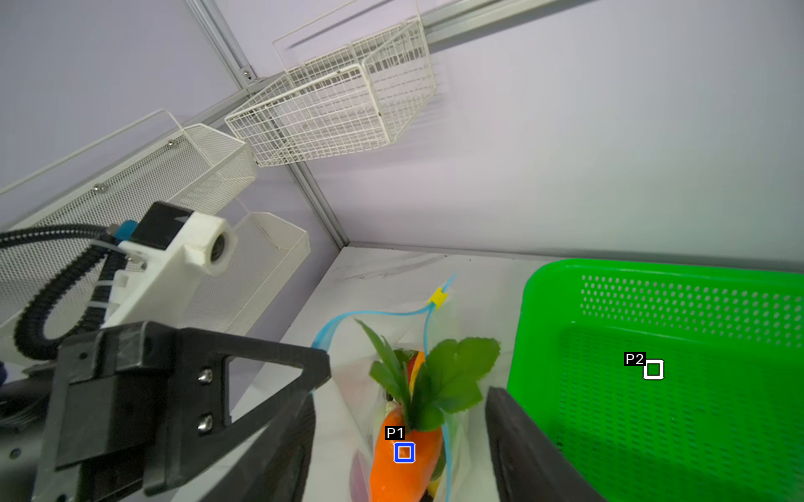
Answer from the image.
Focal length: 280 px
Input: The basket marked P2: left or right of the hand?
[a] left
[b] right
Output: [b]
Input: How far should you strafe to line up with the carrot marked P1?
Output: 0.2 inches to the right
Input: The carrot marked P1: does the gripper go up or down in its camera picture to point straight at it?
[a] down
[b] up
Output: [a]
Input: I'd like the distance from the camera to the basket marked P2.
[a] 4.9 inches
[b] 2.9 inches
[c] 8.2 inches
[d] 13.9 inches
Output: [d]
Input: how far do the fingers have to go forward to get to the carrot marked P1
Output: 1.1 inches
